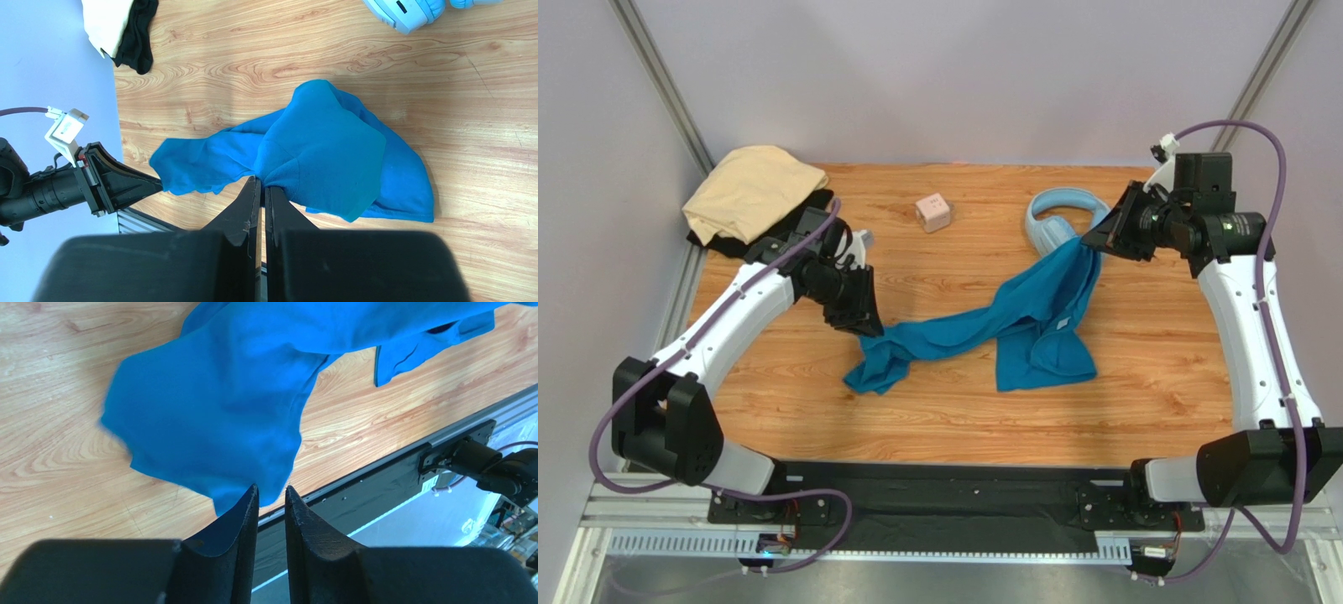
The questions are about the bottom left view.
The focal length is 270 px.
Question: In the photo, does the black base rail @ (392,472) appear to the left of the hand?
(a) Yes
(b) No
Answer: b

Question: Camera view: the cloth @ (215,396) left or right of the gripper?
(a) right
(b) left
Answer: b

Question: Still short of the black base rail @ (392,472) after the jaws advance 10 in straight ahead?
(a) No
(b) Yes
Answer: a

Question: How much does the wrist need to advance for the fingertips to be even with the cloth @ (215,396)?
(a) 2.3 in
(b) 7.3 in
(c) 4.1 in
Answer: c

